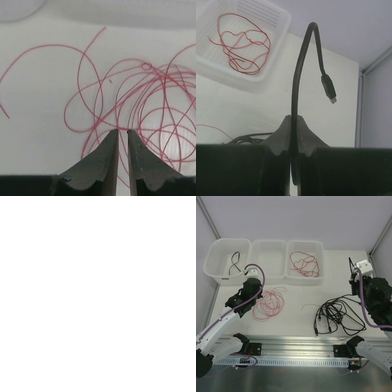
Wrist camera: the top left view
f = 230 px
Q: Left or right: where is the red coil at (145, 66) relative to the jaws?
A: right
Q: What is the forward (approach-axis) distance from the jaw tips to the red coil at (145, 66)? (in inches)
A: 6.8
